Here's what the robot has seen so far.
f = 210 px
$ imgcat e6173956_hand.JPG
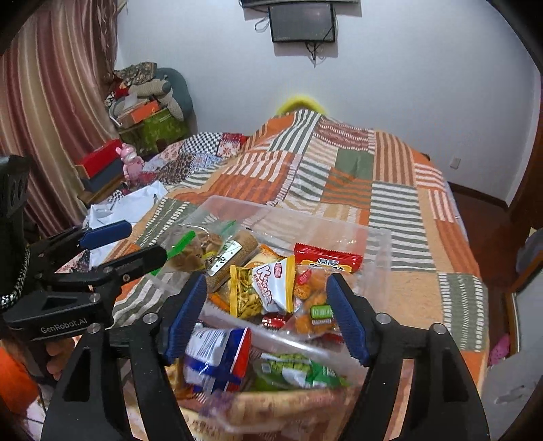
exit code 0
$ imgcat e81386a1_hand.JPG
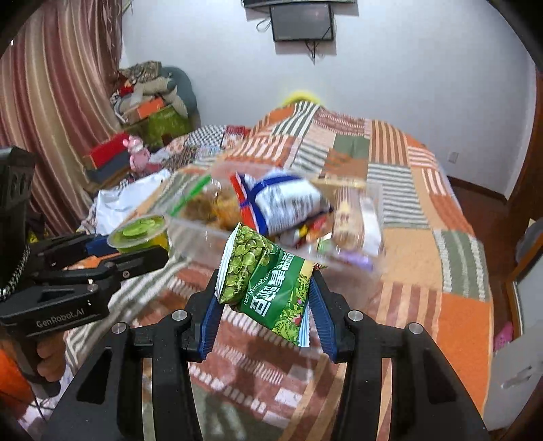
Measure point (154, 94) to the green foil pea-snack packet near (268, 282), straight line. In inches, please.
73
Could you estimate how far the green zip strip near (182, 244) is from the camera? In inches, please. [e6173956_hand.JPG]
8
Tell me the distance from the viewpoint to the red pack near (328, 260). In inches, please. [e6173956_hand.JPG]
10
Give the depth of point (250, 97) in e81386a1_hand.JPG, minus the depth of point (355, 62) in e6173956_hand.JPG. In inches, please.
18
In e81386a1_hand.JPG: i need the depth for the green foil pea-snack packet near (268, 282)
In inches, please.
4
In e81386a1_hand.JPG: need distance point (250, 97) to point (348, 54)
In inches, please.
32
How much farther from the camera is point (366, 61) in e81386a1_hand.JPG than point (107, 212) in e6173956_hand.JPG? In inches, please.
12
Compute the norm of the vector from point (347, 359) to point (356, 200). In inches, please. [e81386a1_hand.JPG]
6
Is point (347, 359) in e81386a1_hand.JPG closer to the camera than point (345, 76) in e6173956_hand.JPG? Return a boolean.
true
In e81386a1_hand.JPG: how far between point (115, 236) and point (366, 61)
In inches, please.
62
